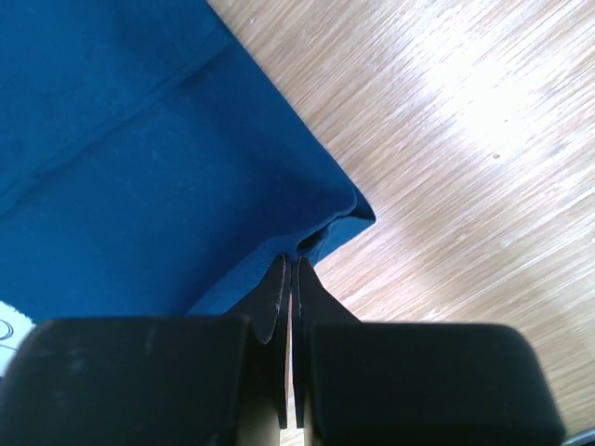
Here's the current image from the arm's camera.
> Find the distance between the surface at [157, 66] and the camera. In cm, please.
18.8
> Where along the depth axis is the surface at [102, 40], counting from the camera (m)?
0.188
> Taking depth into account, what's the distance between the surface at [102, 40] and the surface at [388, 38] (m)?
0.148
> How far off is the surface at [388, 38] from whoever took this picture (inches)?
7.2
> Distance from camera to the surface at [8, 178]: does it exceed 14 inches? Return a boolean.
False
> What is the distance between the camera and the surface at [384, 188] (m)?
0.216
